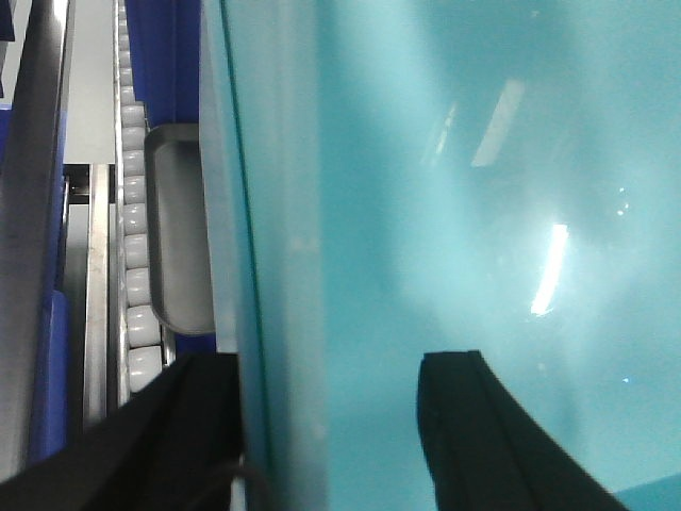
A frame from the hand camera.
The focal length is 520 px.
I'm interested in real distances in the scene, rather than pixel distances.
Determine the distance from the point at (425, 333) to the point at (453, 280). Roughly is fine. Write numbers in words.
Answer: two centimetres
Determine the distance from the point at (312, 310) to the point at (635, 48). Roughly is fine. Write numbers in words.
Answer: seventeen centimetres
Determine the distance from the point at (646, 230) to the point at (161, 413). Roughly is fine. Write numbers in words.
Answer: twenty centimetres
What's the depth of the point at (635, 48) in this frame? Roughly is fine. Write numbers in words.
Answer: twenty-one centimetres
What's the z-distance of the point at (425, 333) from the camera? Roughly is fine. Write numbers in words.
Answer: twenty centimetres
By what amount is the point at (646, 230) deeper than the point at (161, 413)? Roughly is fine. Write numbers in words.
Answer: thirteen centimetres
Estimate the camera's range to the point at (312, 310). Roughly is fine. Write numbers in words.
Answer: nineteen centimetres
